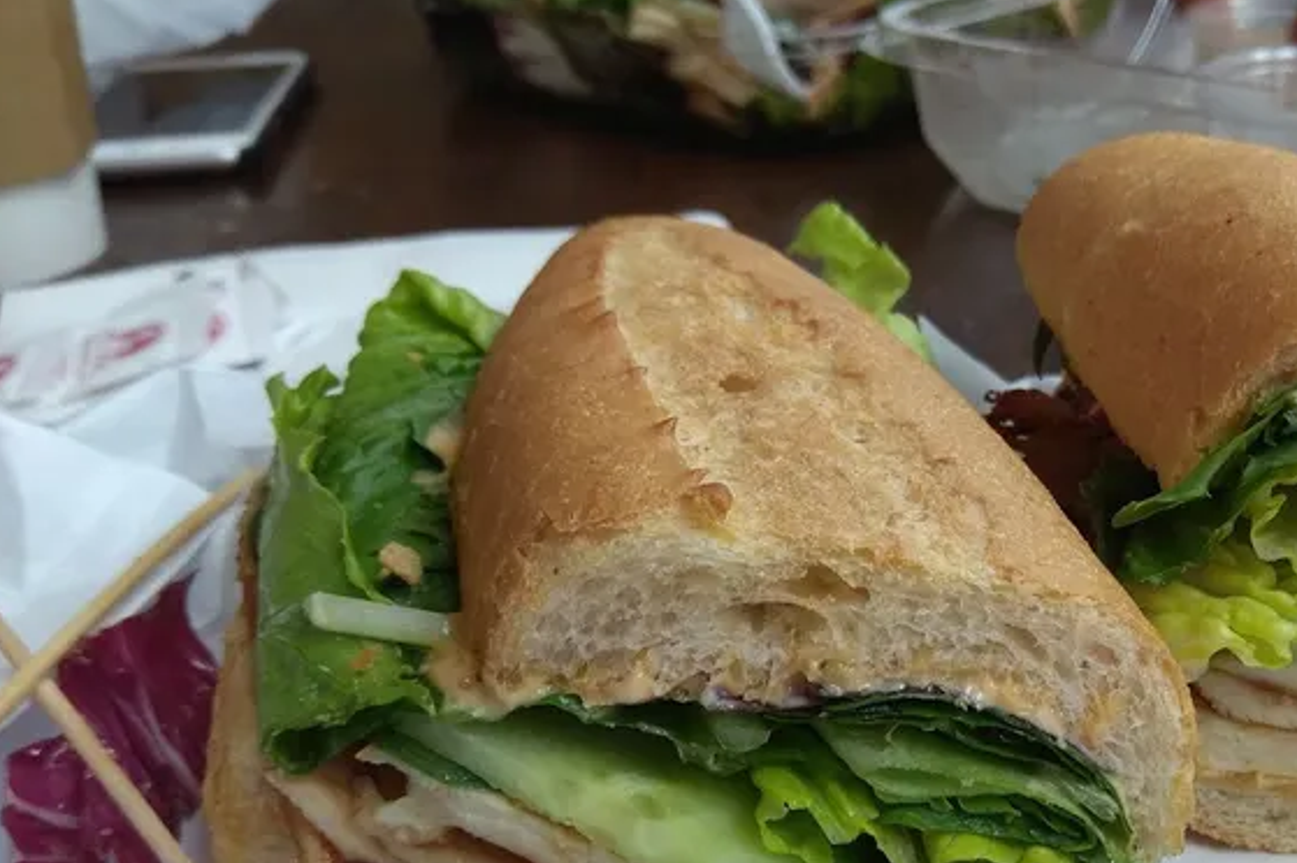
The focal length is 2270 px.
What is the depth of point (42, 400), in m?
0.391
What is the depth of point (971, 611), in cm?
27.3
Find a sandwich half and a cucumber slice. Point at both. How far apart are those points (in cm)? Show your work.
Sandwich half: pixel (687, 671), depth: about 27.6 cm
Cucumber slice: pixel (648, 810), depth: about 28.1 cm
Gap across the image: about 1.8 cm
Depth gap = 28.1 - 27.6 = 0.5 cm
Total distance = sqrt(gap across the image^2 + depth gap^2) = sqrt(1.8^2 + 0.5^2) = 1.9 cm
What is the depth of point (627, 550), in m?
0.268
